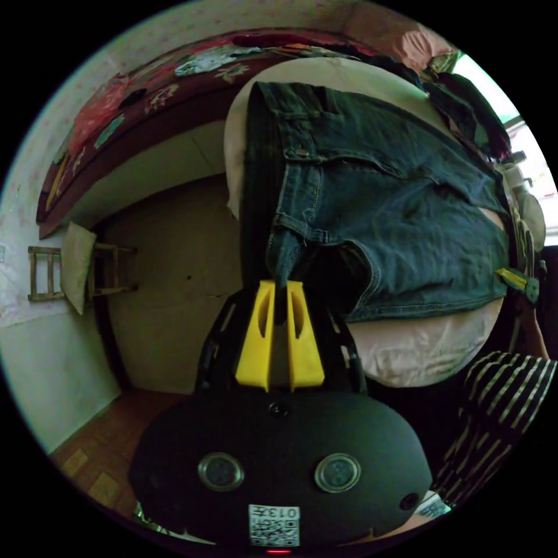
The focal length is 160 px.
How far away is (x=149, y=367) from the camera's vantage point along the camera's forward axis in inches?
48.20

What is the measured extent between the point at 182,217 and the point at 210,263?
518 mm

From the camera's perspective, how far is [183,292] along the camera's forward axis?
1.272m

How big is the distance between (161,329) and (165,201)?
120.8 centimetres

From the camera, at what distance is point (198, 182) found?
1.221 meters

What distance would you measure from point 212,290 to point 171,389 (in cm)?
111.7

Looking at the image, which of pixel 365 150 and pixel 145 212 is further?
pixel 145 212

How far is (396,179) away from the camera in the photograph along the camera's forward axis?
0.786ft

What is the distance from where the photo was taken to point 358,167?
23.2cm

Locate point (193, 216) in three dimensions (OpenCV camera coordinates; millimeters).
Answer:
(-769, -586, 1250)

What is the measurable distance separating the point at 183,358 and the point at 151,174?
1514 millimetres

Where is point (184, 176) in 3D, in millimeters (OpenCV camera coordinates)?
(-719, -793, 943)

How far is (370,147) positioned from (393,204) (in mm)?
137

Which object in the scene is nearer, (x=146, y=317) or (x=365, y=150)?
(x=365, y=150)

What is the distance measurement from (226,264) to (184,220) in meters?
0.588

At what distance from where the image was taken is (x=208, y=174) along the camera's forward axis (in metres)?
1.004

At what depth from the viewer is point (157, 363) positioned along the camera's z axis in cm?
123.2

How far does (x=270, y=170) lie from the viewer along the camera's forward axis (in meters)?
0.242

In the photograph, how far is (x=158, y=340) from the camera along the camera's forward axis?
1253 mm

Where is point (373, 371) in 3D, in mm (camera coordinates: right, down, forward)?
(200, 190, 290)

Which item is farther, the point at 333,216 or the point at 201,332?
the point at 201,332
